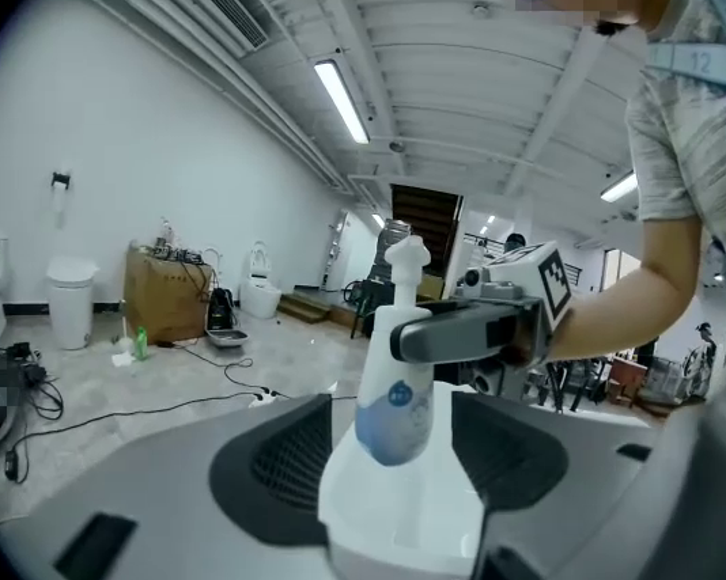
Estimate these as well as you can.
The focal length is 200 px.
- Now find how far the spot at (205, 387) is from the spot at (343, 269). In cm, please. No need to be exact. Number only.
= 455
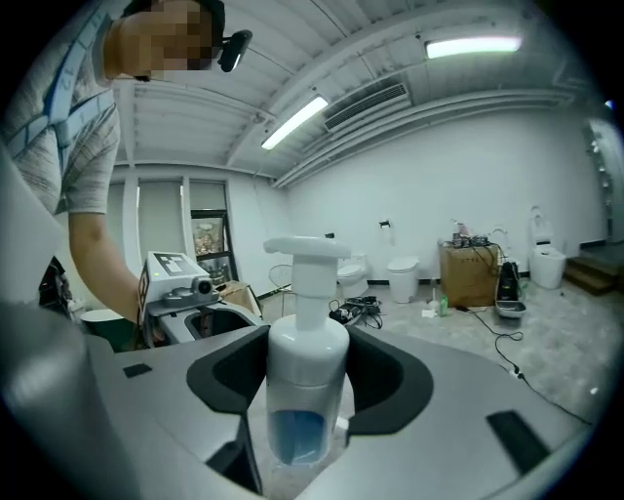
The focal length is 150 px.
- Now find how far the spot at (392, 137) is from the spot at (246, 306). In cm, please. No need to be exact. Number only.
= 314
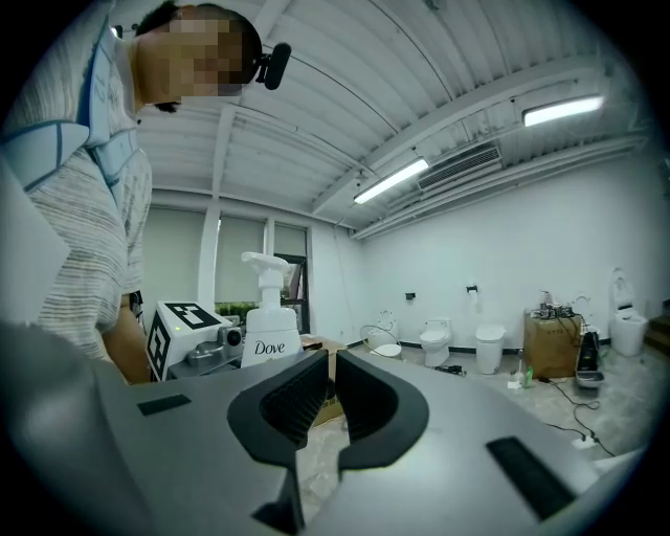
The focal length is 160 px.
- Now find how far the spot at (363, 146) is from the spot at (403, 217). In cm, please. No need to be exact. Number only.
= 155
